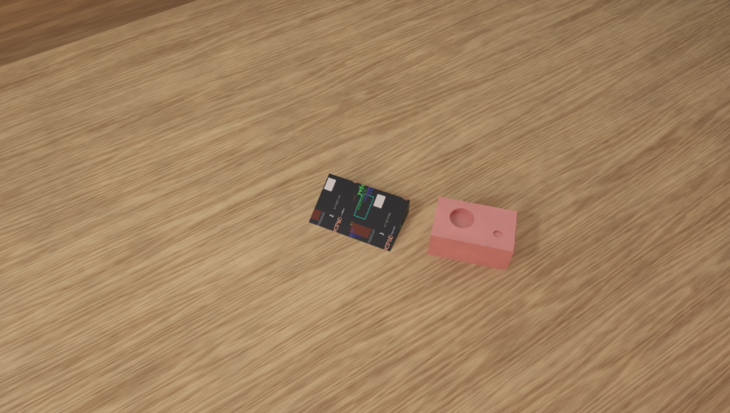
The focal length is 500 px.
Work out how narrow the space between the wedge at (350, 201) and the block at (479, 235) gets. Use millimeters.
Roughly 27 mm
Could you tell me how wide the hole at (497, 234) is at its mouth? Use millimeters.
Roughly 8 mm
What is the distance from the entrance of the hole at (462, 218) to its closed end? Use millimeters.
Roughly 8 mm
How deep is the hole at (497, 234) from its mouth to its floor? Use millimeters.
Roughly 3 mm
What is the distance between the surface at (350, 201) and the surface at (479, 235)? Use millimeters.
Roughly 131 mm
